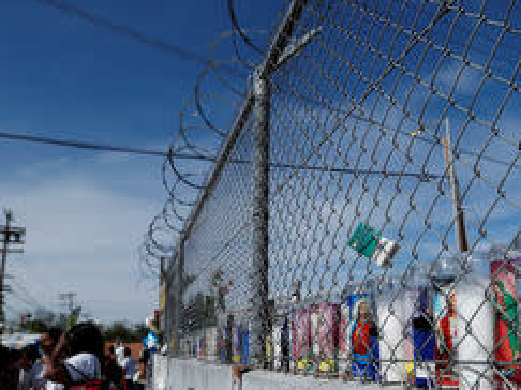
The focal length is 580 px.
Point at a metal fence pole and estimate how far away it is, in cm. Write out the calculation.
Pixel: (260, 219)
Edge pixels: (258, 367), (262, 71)
Apparent size = sqrt((262 - 258)^2 + (367 - 71)^2) = 296 px
Physical size ≈ 114.9 cm
Distance = focal length * physical size / apparent size = 580 * 114.9 / 296 = 225.1 cm
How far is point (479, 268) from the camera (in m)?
1.24
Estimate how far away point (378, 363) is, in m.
1.50
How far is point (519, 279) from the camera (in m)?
1.14
